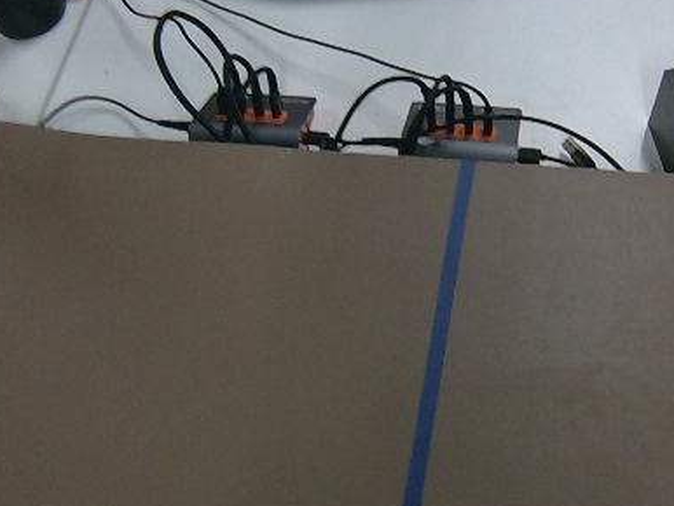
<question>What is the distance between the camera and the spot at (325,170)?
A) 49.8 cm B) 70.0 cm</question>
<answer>A) 49.8 cm</answer>
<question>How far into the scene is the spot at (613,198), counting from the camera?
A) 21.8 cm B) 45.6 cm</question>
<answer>B) 45.6 cm</answer>
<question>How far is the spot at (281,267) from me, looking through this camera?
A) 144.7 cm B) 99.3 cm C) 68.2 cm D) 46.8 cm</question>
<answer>D) 46.8 cm</answer>
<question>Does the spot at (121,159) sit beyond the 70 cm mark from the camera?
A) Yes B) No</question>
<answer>B) No</answer>
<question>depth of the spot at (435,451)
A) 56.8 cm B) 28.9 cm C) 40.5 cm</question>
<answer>C) 40.5 cm</answer>
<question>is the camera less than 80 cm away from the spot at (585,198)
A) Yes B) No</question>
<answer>A) Yes</answer>
